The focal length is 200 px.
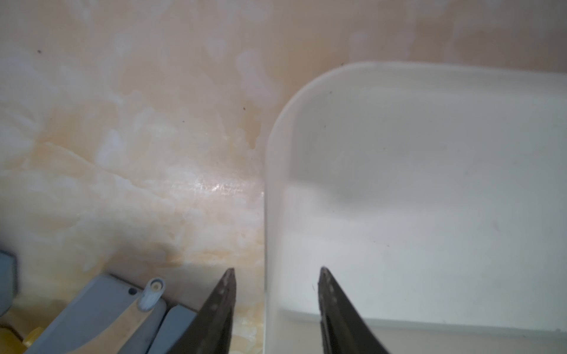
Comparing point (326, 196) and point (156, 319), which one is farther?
point (156, 319)

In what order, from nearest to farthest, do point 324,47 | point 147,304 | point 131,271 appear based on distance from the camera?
point 324,47 < point 147,304 < point 131,271

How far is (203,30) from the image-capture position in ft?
0.271

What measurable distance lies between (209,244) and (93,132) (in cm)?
8.6

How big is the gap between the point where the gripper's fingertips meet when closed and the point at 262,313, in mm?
84

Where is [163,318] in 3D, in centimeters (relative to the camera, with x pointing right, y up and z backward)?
(-8.5, -10.3, -14.8)

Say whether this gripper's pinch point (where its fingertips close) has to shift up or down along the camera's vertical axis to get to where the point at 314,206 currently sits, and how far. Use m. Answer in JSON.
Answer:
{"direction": "up", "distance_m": 0.032}

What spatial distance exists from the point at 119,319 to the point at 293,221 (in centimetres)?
11.8

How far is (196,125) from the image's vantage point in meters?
0.099

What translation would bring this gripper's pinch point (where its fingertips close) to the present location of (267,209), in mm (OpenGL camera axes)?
(-7, 30, -22)

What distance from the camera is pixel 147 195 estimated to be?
117mm

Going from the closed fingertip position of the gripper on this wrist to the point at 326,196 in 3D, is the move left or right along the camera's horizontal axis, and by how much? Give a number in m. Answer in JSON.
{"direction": "right", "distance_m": 0.026}

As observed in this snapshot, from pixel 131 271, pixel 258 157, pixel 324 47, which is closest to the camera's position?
pixel 324 47

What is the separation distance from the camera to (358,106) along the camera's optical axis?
91mm

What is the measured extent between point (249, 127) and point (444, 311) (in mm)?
183

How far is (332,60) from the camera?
0.085m

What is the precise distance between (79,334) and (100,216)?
0.206 feet

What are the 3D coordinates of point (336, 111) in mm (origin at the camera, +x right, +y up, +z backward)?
(27, 26, -92)

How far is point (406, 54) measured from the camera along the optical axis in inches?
3.25

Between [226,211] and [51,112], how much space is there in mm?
98

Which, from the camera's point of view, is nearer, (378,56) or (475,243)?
(378,56)

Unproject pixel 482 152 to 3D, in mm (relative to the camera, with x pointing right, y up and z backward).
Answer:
(100, 8, -97)

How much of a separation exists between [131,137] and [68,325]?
4.41 inches

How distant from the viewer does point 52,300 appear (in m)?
0.163

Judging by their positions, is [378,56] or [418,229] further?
[418,229]

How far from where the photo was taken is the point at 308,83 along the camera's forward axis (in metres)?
0.089

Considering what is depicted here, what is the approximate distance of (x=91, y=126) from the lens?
10.1 cm
